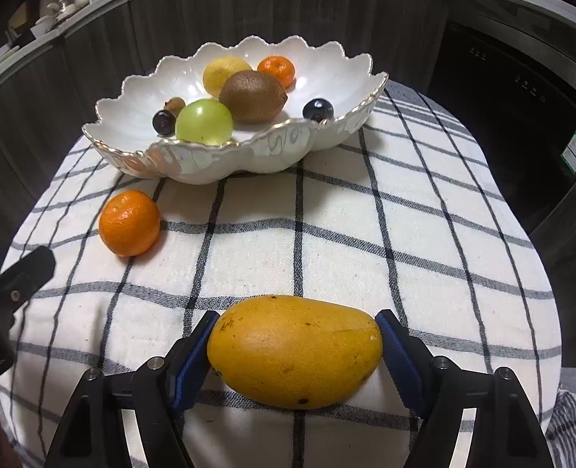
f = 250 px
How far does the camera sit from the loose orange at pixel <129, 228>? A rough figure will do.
13 cm
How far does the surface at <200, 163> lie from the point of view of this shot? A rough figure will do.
13 cm
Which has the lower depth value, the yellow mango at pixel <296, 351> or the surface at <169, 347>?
the yellow mango at pixel <296, 351>
